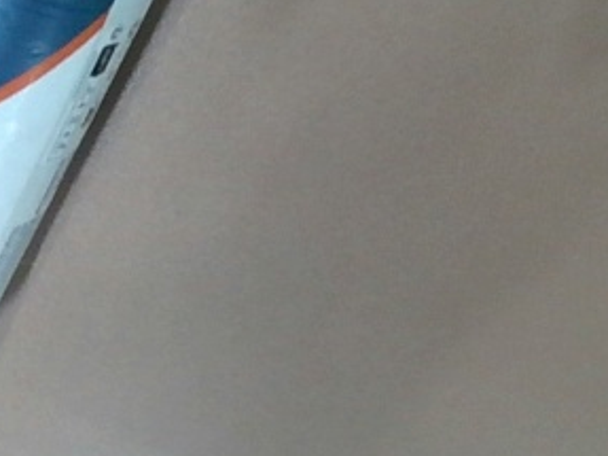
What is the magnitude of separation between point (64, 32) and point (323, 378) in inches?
7.58

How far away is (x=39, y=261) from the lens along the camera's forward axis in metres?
0.308

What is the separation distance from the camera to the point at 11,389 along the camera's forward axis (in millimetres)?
354

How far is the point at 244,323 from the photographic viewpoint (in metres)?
0.318

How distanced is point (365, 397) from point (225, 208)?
10.3 centimetres

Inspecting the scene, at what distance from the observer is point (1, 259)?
23.6 centimetres

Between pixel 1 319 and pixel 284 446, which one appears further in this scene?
pixel 284 446

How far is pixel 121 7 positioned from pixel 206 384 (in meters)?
0.192

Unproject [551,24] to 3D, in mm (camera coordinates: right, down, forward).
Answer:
(68, -56, 243)

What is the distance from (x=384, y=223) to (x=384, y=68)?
0.057 metres

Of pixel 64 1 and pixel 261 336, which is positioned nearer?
pixel 64 1

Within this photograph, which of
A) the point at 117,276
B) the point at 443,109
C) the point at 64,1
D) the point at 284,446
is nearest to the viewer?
the point at 64,1

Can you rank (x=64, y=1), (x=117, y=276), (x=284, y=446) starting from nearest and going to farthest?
(x=64, y=1) < (x=117, y=276) < (x=284, y=446)

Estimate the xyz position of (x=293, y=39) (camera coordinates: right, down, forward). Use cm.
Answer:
(-0.4, -5.6, 25.0)

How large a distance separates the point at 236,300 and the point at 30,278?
0.082m

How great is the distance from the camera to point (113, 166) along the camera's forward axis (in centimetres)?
28.0

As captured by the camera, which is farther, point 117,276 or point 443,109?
point 117,276

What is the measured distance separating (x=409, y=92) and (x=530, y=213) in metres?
0.059

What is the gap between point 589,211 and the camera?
0.911 feet

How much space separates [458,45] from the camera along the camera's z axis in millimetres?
248

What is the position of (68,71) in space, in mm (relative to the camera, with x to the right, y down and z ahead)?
(-56, -37, 192)

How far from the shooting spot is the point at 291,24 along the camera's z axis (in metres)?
0.248

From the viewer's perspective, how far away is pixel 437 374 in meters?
0.325
